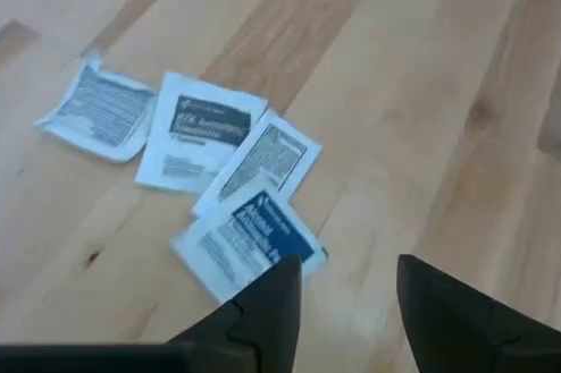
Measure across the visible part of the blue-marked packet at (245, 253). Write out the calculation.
Actual size ≈ 4.9 cm
Edges: (204, 285), (295, 215)
Size in pixels = √((295 − 204)² + (285 − 215)²) = 115 px
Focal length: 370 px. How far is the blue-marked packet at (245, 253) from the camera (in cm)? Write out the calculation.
Depth = focal length × actual size / size in pixels = 370 × 4.9 / 115 = 15.8 cm
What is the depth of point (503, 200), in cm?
19.1
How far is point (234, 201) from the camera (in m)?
0.162
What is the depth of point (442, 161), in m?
0.192
